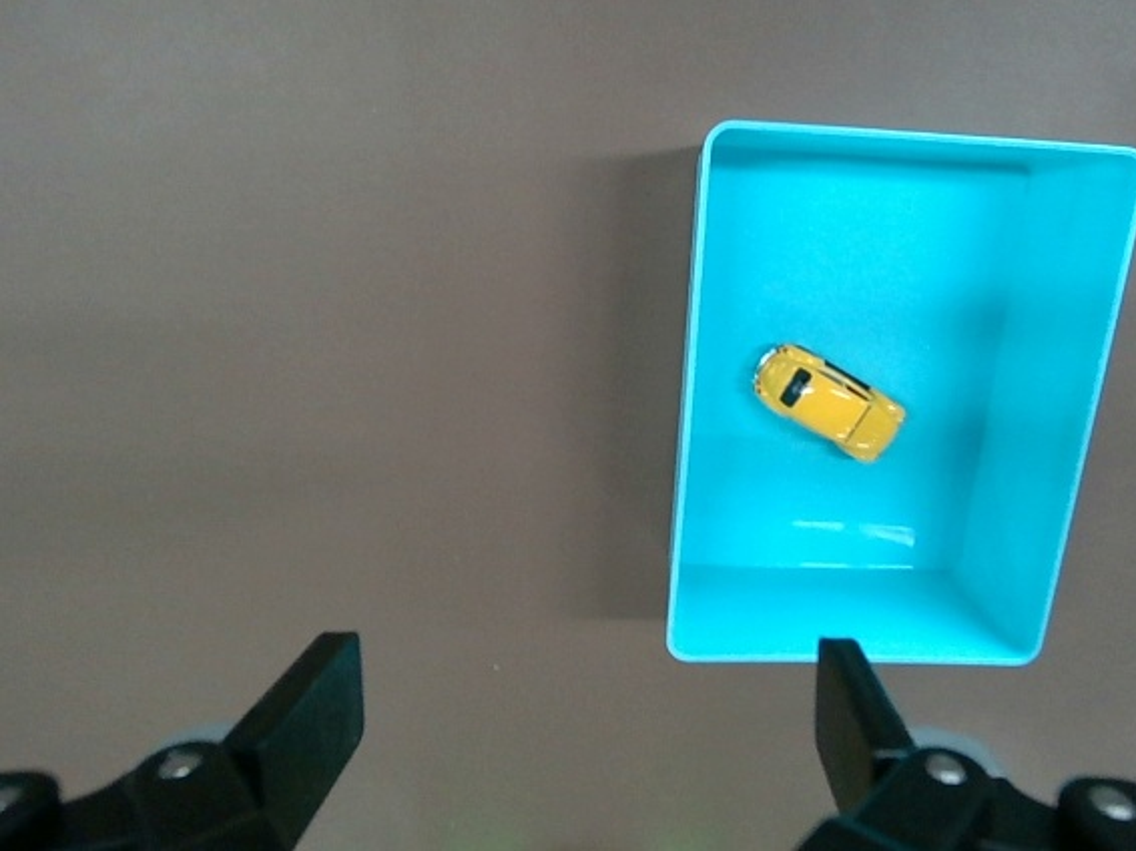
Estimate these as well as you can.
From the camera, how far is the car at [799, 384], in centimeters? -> around 50.1 cm
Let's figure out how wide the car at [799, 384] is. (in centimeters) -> around 4.5 cm
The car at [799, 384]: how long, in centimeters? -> around 10.4 cm
